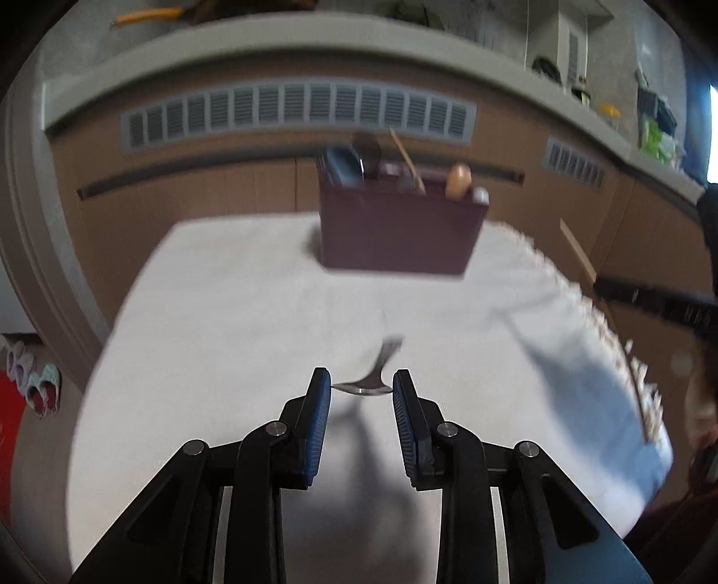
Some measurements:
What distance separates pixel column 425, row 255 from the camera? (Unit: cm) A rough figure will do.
Somewhere near 30 cm.
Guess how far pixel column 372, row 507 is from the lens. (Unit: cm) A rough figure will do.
Looks like 13 cm.
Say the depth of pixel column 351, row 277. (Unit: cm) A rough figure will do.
I'd say 30 cm.
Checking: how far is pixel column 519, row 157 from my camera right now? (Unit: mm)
Roughly 419 mm from the viewpoint.
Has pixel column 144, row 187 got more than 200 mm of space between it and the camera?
Yep.
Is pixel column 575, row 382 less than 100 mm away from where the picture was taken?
Nope.
